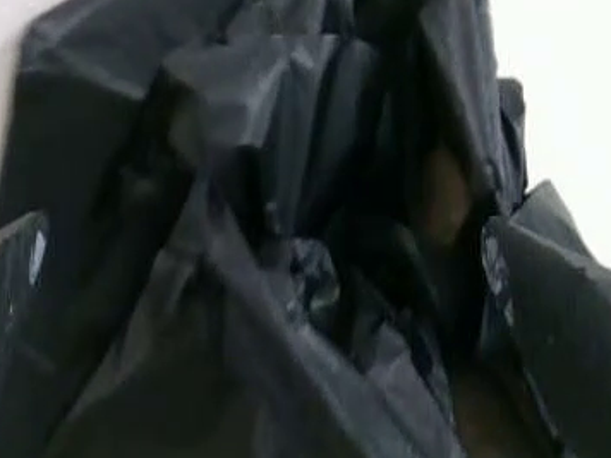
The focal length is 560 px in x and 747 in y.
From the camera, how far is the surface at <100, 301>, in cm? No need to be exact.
around 27 centimeters
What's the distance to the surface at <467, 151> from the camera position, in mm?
around 200 millimeters
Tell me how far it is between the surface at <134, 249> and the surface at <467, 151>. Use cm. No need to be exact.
around 15 centimeters
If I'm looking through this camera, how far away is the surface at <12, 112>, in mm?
around 244 millimeters
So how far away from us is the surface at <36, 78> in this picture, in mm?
around 241 millimeters
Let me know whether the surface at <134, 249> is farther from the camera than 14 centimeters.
yes
